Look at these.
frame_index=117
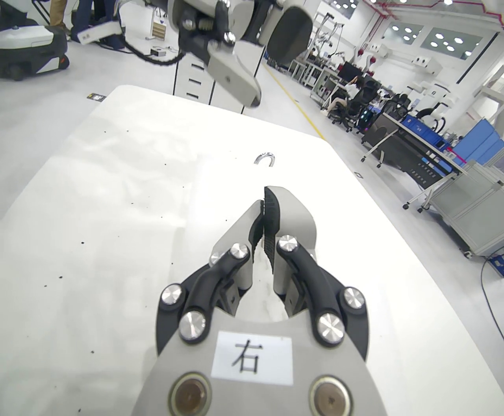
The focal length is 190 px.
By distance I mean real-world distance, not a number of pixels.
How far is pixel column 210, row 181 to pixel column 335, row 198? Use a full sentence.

The Euclidean distance from pixel column 210, row 181 to pixel column 335, row 198 measures 25.4 cm.

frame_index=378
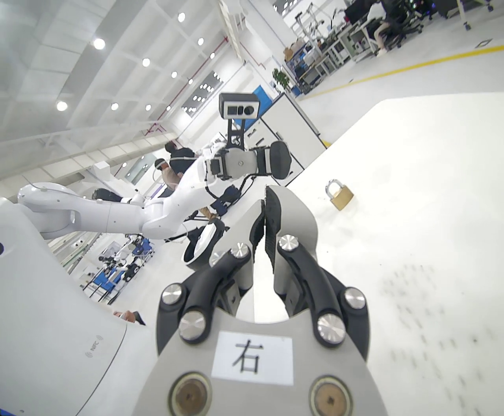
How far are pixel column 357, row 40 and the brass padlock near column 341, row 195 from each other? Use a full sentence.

In the real scene, pixel column 357, row 40 and the brass padlock near column 341, row 195 are separated by 515.3 cm, point to point.

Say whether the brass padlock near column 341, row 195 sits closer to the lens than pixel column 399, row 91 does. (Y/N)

Y

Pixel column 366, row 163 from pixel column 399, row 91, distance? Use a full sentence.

In the real scene, pixel column 366, row 163 and pixel column 399, row 91 are separated by 233.3 cm, point to point.

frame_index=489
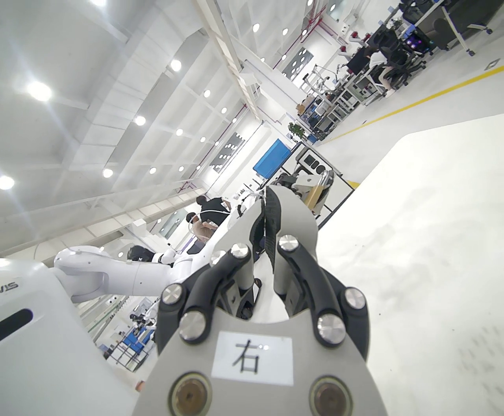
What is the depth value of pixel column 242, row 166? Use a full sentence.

The camera sees pixel column 242, row 166 at a depth of 581.3 cm.

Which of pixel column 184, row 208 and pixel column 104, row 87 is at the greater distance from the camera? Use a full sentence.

Comparing how far pixel column 184, row 208 and pixel column 104, row 87 are from the camera, the farther is pixel column 184, row 208.

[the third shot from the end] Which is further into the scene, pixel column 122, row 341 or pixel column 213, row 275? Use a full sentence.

Comparing pixel column 213, row 275 and pixel column 122, row 341, the more distant object is pixel column 122, row 341.

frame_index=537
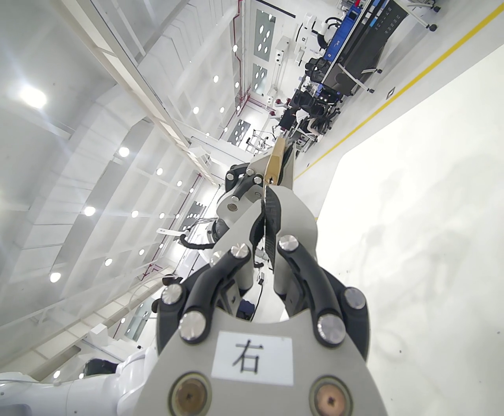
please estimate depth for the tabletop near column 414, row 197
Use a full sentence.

The z-distance from the camera to the tabletop near column 414, row 197 is 26.0 cm.

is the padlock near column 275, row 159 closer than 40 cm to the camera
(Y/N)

Y

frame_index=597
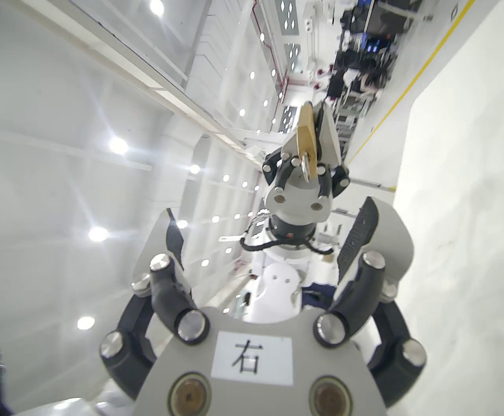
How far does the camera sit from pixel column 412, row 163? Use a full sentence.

Seen from the camera, pixel column 412, row 163 lies at a depth of 40.1 cm.

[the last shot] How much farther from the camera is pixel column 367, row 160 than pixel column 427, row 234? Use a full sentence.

Taking pixel column 427, row 234 as the reference, pixel column 367, row 160 is farther away by 321.0 cm.

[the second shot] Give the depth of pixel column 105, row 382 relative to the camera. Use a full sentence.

The z-distance from the camera to pixel column 105, row 382 is 27.7 cm.

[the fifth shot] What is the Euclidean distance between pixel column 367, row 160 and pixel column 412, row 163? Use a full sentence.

The real-world distance between pixel column 367, row 160 and pixel column 412, row 163 is approximately 367.6 cm.

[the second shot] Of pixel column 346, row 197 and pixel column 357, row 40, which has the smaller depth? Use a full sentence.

Between pixel column 346, row 197 and pixel column 357, row 40, the one closer to the camera is pixel column 346, row 197.

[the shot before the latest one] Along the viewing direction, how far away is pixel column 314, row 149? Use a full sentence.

Along the camera's viewing axis, pixel column 314, row 149 is 446.4 cm out.

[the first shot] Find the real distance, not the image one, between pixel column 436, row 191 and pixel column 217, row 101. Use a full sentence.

Going straight from pixel column 436, row 191 to pixel column 217, row 101 covers 301.1 cm.

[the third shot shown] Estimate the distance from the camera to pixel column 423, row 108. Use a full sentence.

The camera's distance to pixel column 423, row 108 comes out to 205.0 cm.

